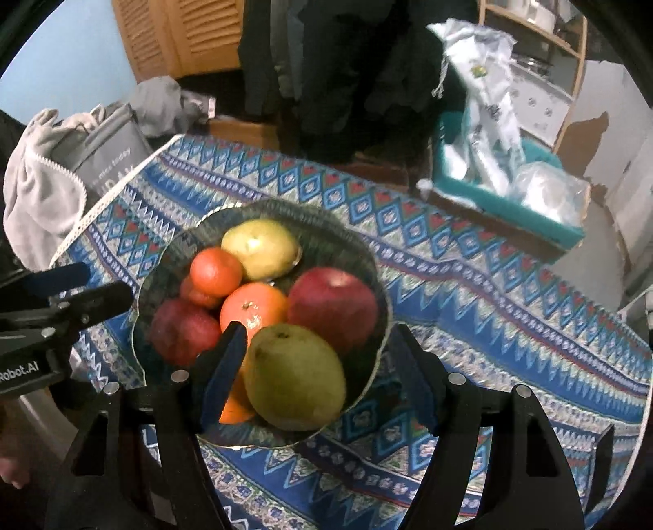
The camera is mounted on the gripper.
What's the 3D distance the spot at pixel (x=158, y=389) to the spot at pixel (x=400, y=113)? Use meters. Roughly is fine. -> 0.58 meters.
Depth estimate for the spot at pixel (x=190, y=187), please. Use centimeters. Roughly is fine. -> 36 centimeters.
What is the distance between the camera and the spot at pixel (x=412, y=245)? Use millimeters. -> 269 millimeters.
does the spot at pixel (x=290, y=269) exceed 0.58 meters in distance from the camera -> No.
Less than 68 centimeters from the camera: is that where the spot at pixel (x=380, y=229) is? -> Yes.
